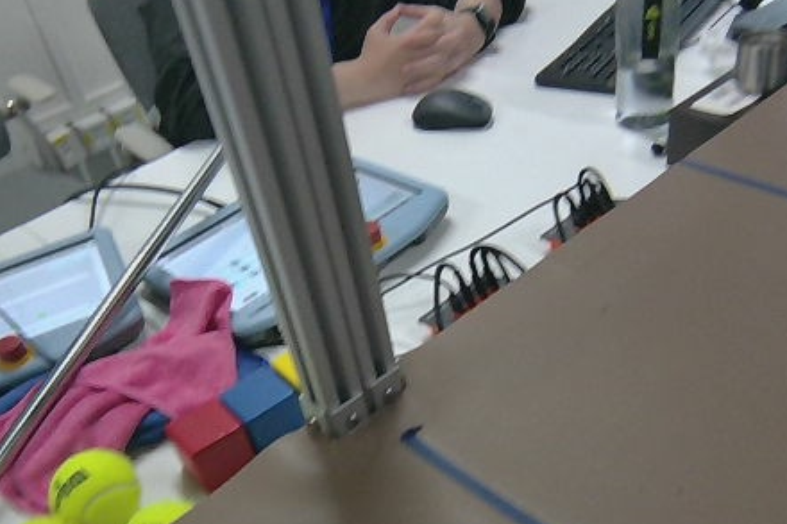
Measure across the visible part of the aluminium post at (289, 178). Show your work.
Real size ≈ 6.4 cm
Edge pixels: (238, 196), (350, 159)
Apparent size = √((350 - 238)² + (196 - 159)²) = 118 px
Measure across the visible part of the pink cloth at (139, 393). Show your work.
Real size ≈ 24.5 cm
Edge pixels: (15, 505), (230, 313)
Apparent size = √((230 - 15)² + (505 - 313)²) = 288 px
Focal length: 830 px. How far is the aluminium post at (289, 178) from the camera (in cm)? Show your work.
Distance from the camera = focal length · real size / apparent size = 830 · 6.4 / 118 = 45.0 cm
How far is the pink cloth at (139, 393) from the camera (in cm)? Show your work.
Distance from the camera = focal length · real size / apparent size = 830 · 24.5 / 288 = 70.6 cm
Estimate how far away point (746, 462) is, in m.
0.482
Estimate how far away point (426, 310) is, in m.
0.788
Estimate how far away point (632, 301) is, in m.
0.606
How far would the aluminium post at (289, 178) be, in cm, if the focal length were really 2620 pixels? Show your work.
Distance from the camera = focal length · real size / apparent size = 2620 · 6.4 / 118 = 142.1 cm
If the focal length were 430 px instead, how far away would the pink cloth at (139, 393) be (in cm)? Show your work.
Distance from the camera = focal length · real size / apparent size = 430 · 24.5 / 288 = 36.6 cm
